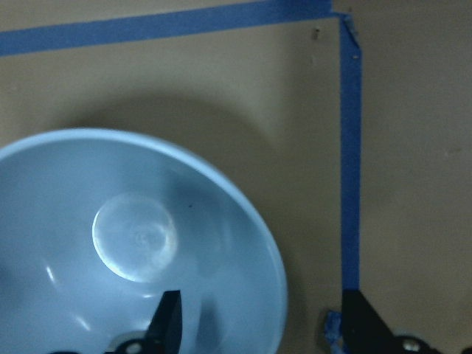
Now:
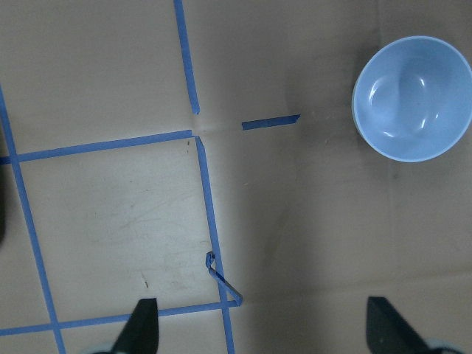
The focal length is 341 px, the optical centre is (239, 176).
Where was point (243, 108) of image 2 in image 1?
out of view
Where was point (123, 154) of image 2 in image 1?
[131, 63]
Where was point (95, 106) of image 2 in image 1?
out of view
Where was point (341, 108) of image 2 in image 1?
out of view
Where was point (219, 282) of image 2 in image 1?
out of view
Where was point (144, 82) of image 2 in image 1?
out of view
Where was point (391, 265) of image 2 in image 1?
out of view
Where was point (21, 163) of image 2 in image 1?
out of view
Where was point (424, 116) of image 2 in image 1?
out of view
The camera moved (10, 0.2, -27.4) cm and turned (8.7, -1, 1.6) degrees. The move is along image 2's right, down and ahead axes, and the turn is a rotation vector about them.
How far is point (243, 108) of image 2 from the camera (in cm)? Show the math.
Same point in image 1: out of view, so can't triangulate
Depth ≈ 42.6 cm
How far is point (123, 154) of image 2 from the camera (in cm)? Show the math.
Same point in image 1: (131, 63)
Lens distortion: small
With the camera's turn undone = (131, 63) rotated by (-8.7, 1, -1.6) degrees = (139, 121)
Shift in y = 121 - 154 = -33 px
Pixels from centre = 121 - 176 = -55 px
Depth = (focal length · move down - pixels from centre · move ahead) / shift = (341 · 0.2 - (-55) · (-27.4)) / (-33) = (68.2 - 1507) / (-33) = -1438.8 / (-33) = 43.6 cm
